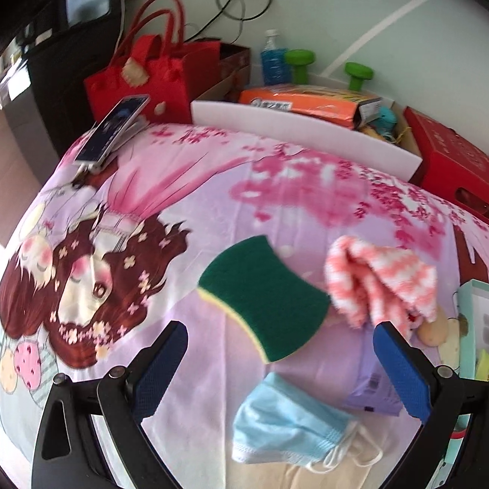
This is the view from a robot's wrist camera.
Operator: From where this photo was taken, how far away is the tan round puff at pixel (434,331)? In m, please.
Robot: 0.193 m
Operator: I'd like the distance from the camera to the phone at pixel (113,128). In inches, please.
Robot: 10.2 in
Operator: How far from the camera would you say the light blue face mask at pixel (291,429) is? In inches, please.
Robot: 5.2 in
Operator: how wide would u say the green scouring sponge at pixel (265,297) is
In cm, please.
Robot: 6.1 cm
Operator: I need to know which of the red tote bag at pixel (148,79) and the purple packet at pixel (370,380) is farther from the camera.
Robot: the red tote bag
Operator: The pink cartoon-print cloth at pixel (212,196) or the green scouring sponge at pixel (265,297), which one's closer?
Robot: the green scouring sponge
